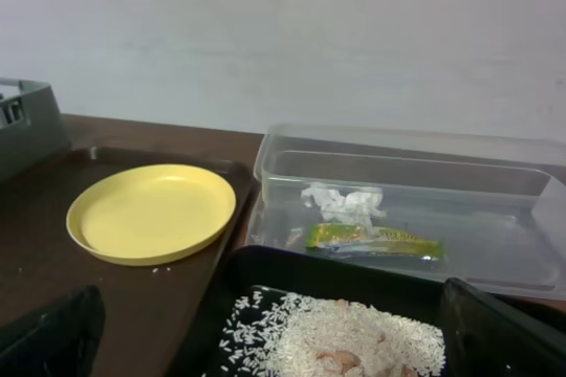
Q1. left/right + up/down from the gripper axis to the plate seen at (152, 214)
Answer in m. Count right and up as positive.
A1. [-0.133, -0.124]

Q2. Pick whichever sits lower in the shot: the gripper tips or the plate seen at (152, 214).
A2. the gripper tips

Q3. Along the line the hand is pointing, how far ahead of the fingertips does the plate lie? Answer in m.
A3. 0.278

